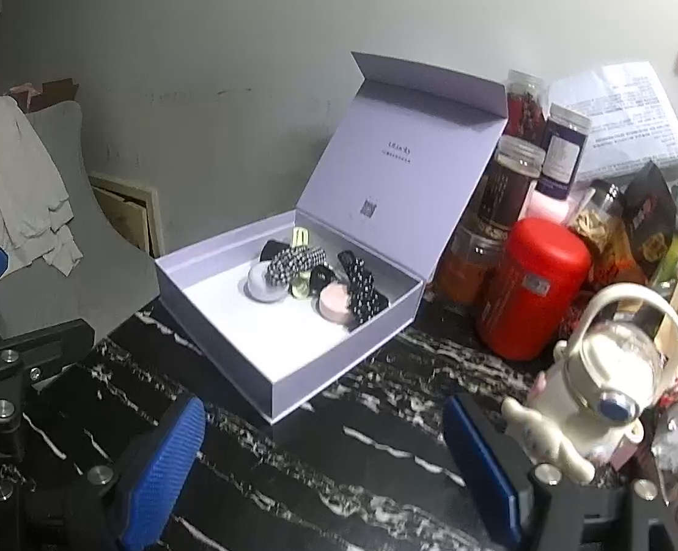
Prompt: Is the spot at pixel <521, 392> at less than 20 inches from the camera?
Response: Yep.

Prompt: Let me know the depth of the spot at pixel <15, 317>. A rough figure will do. Say it as you would aloud.
Response: Twenty-five inches.

Prompt: What's the distance to the spot at pixel <116, 169> from the camera position? A rough figure will do. Say it as you would aloud.
Response: Thirty-seven inches.

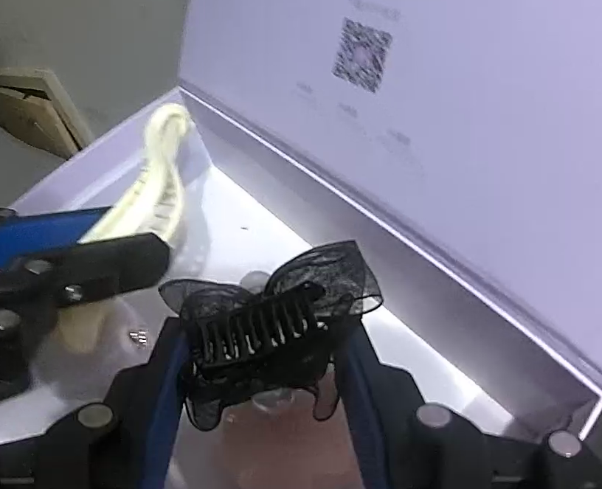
Prompt: Is the spot at pixel <573, 75> at less than 1.4 inches from the camera?
Response: Nope.

Prompt: Let me know the depth of the spot at pixel <293, 9>. A rough figure will do. Say it as you would aloud.
Response: Six inches.

Prompt: What's the distance to the spot at pixel <311, 30> from the camera position? A rough figure will do. Say it as you would aloud.
Response: Six inches.

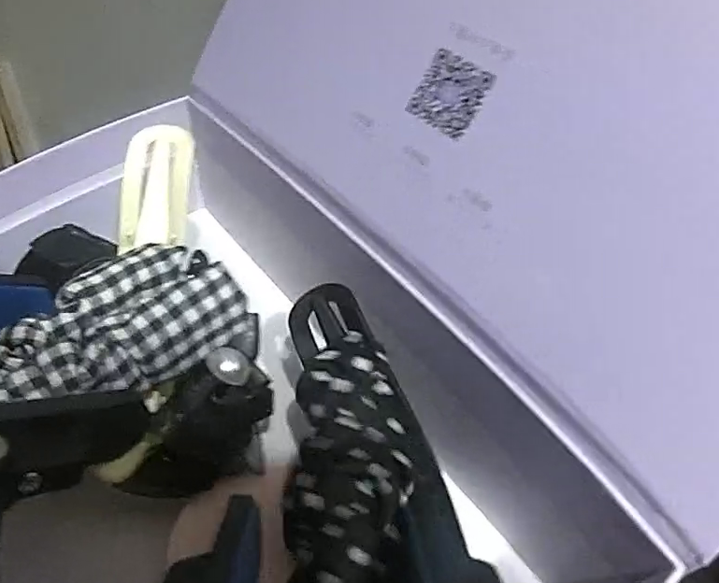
Prompt: Is the spot at pixel <646, 368> at less than 2 inches from the camera?
Response: Nope.

Prompt: Let me know the depth of the spot at pixel <410, 491>. A rough figure will do. Say it as you would aloud.
Response: Five inches.

Prompt: What's the distance to the spot at pixel <569, 274> from the camera position? A rough figure will do. Say it as you would aloud.
Response: Five inches.

